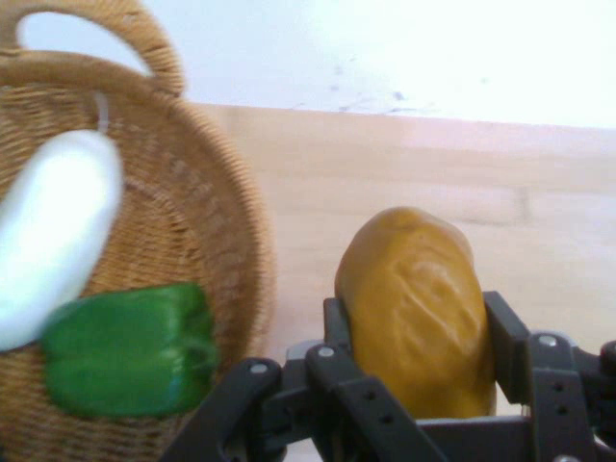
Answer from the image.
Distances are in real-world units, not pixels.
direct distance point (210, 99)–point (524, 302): 0.247 m.
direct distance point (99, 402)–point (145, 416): 0.024 m.
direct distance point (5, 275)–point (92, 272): 0.056 m.
